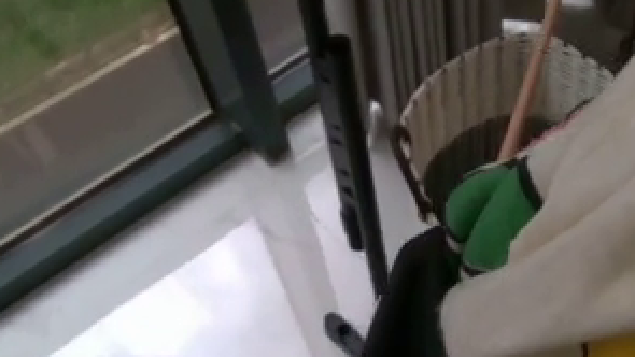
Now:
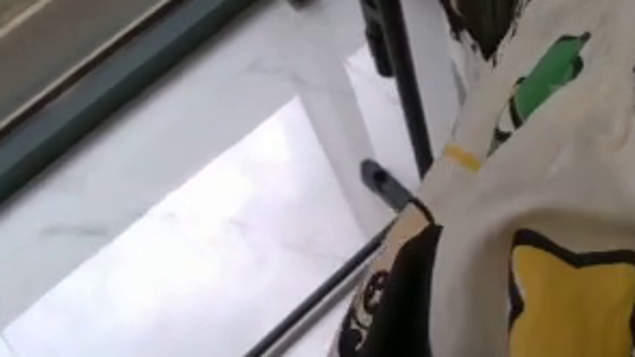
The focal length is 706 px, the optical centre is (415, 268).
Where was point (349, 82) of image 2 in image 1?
[317, 238]
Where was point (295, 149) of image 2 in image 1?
[262, 300]
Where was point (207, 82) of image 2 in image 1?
[180, 230]
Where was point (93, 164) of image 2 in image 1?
[59, 304]
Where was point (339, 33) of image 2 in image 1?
[309, 191]
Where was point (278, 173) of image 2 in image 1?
[244, 321]
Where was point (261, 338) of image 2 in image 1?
out of view
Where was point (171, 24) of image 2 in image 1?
[150, 174]
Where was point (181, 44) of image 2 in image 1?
[158, 193]
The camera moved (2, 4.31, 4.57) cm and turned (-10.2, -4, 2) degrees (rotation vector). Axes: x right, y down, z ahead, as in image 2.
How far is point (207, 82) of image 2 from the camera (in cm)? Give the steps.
Same point in image 1: (180, 230)
Lens distortion: small
Without the rotation = (180, 230) rotated by (10.2, 4, -2) degrees = (225, 111)
Parallax in y = 111 - 82 = 29 px
Pixels from centre = 111 - 268 = -157 px
Depth = (focal length * move down - pixels from centre * move ahead) / parallax = (706 * 4.31 - (-157) * 4.57) / 29 = (3042.86 - (-717.49)) / 29 = 3760.35 / 29 = 129.7 cm
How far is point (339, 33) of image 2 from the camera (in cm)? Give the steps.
Same point in image 1: (309, 191)
Lens distortion: small
Without the rotation = (309, 191) rotated by (10.2, 4, -2) degrees = (351, 64)
Parallax in y = 64 - 33 = 31 px
Pixels from centre = 64 - 268 = -204 px
Depth = (focal length * move down - pixels from centre * move ahead) / parallax = (706 * 4.31 - (-204) * 4.57) / 31 = (3042.86 - (-932.28)) / 31 = 3975.14 / 31 = 128.2 cm
